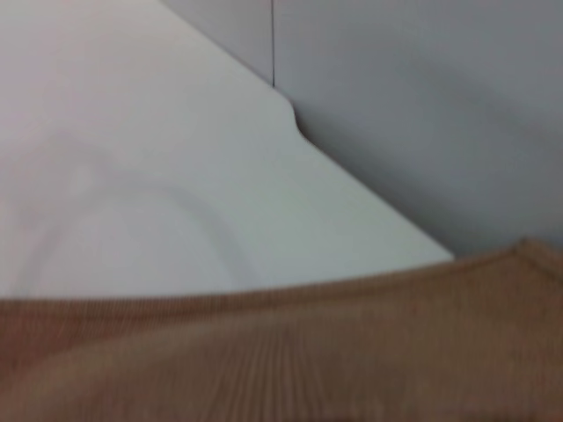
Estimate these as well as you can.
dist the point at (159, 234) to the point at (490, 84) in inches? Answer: 9 inches
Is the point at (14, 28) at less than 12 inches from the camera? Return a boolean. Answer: false
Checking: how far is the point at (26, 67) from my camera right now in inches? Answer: 20 inches
